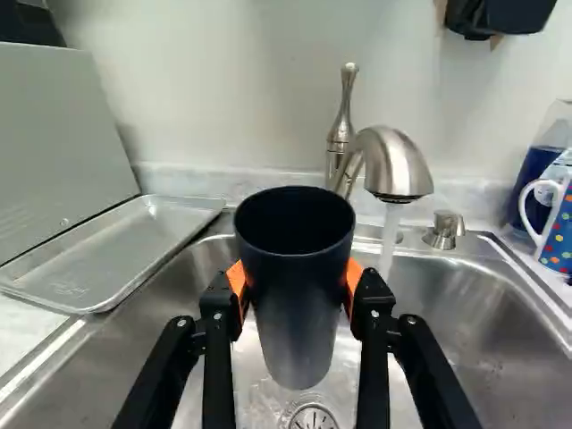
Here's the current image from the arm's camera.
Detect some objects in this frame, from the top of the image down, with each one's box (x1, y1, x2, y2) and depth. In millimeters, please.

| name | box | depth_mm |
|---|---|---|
| metal faucet | [326, 63, 433, 203] | 162 |
| metal baking tray | [0, 195, 225, 314] | 336 |
| stainless steel sink | [0, 212, 572, 429] | 274 |

